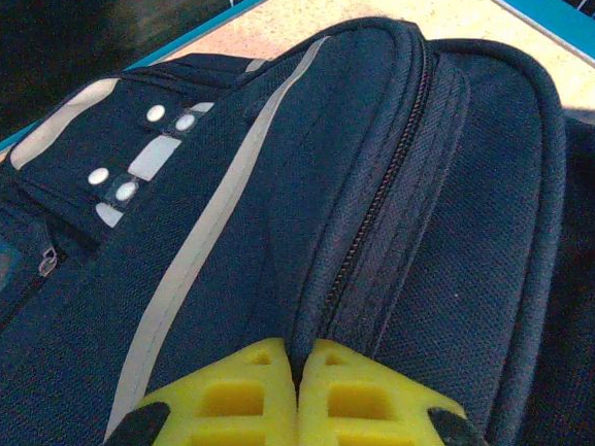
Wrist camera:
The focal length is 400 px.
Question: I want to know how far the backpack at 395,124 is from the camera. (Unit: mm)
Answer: 100 mm

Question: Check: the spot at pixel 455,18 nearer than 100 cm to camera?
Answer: Yes

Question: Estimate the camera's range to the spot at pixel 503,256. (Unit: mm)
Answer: 93 mm

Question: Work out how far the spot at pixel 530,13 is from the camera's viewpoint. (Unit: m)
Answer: 0.454 m

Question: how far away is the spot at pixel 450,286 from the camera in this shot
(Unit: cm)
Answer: 9.4 cm

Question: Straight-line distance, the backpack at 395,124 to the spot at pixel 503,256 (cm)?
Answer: 4.1 cm

